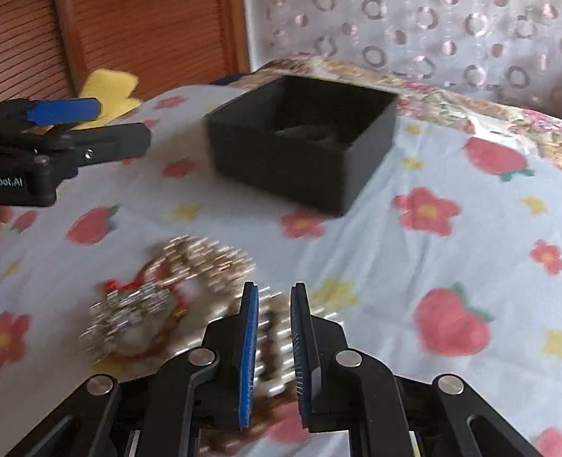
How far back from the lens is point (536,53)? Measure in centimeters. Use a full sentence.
Along the camera's viewing axis, point (536,53) is 126.9 cm out.
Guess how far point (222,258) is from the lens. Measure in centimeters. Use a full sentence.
From where the picture was taken, point (222,258) is about 20.5 cm away.
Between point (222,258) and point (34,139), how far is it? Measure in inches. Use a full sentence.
The distance separating point (34,139) and point (222,258) is roughly 5.2 in.
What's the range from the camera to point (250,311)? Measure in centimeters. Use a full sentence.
Along the camera's viewing axis, point (250,311) is 10.1 cm out.
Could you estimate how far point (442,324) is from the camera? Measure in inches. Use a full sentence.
Seen from the camera, point (442,324) lies at a depth of 6.5 in.
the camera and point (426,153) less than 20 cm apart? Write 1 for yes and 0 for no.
0
